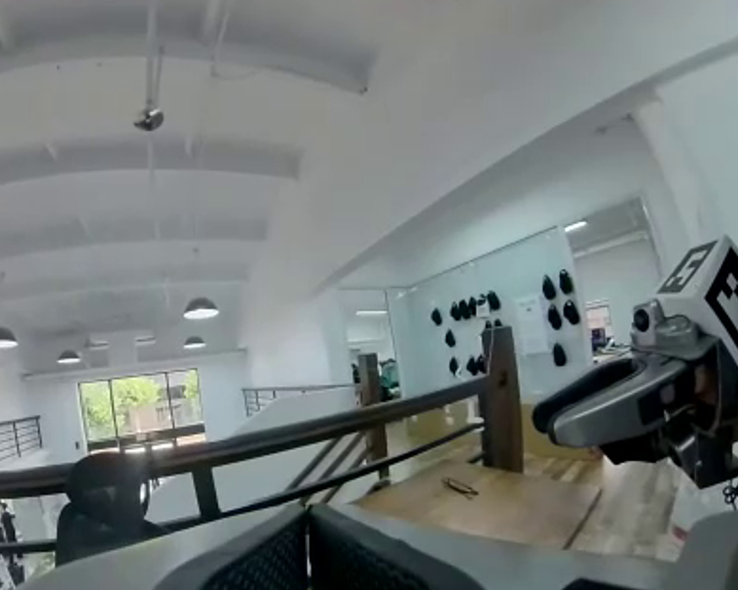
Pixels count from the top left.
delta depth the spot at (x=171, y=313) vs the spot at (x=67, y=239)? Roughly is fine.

2.4 m

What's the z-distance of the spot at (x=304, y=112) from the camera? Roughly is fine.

2.8 m

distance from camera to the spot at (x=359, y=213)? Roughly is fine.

2.7 m

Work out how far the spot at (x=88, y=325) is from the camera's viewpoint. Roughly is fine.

4.1 m

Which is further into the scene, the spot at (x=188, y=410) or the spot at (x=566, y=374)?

the spot at (x=188, y=410)

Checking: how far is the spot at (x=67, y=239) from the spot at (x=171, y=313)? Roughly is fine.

2.7 m

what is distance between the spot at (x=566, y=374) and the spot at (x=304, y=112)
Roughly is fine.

3.8 m

